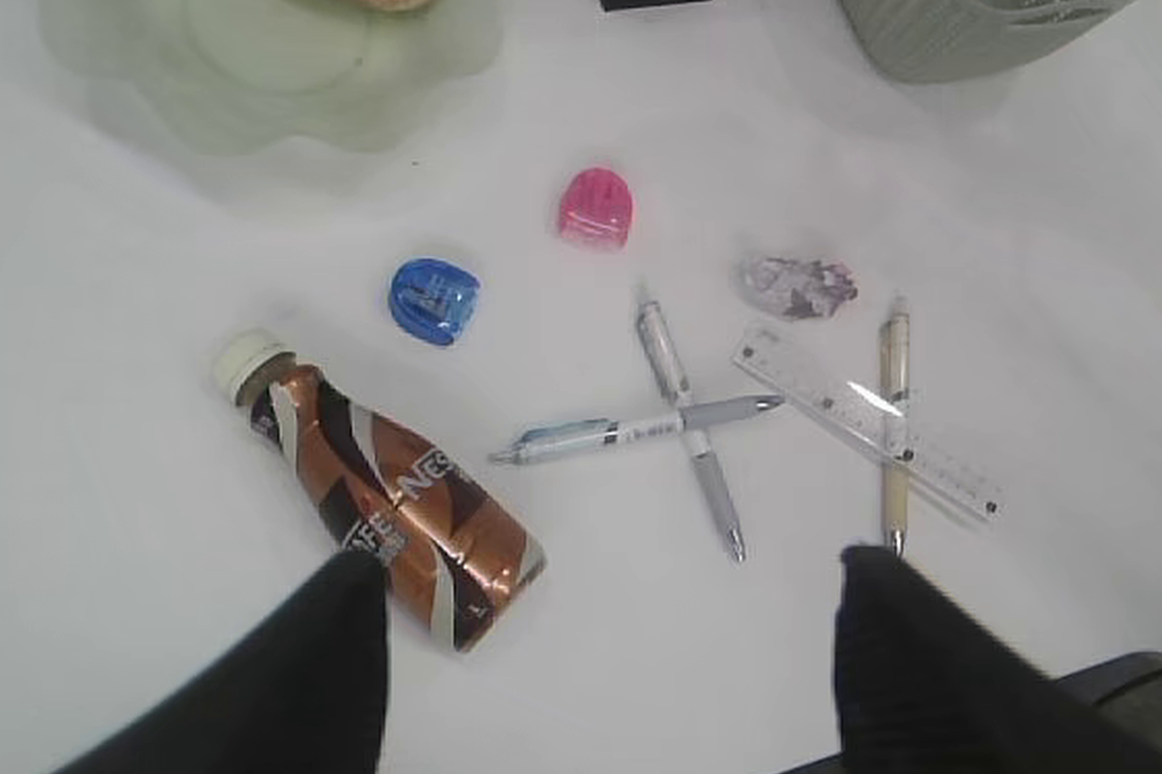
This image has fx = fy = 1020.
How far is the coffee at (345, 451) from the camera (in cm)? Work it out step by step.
True size ≈ 16.4 cm
Endpoints: (233, 342), (506, 608)
Apparent size = √((506 - 233)² + (608 - 342)²) = 381 px
Distance from the camera = focal length · true size / apparent size = 1020 · 16.4 / 381 = 43.9 cm
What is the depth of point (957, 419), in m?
0.566
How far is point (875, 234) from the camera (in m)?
0.589
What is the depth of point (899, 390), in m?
0.552
